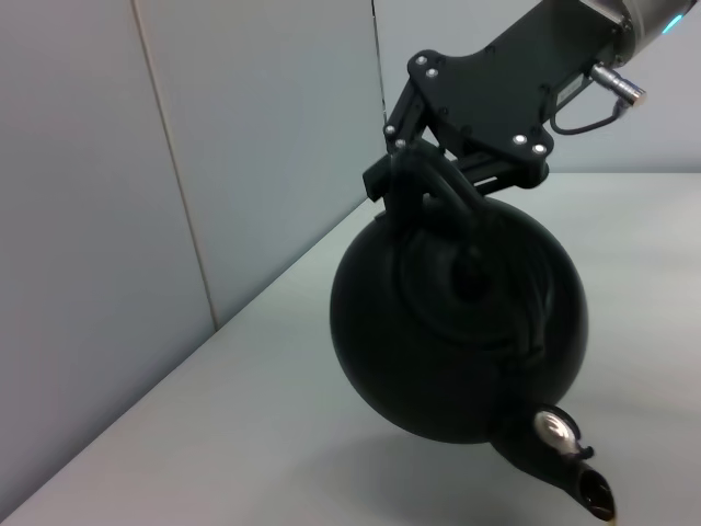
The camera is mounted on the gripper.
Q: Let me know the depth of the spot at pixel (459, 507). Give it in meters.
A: about 0.36 meters
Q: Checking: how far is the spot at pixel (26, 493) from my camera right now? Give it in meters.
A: about 0.43 meters
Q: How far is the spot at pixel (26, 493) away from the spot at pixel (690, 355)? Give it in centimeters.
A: about 44 centimeters
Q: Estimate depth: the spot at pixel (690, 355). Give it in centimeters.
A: about 45 centimeters
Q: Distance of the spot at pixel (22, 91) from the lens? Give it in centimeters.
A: about 40 centimeters
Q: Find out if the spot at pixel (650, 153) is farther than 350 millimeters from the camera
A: yes
